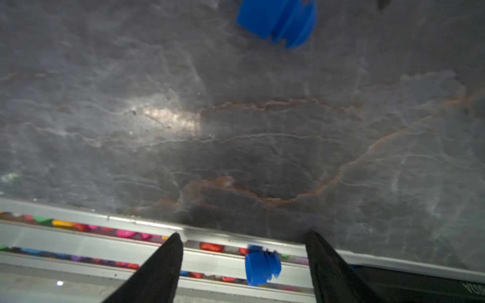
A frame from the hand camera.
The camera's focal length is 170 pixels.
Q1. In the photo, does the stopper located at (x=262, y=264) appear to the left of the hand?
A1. nope

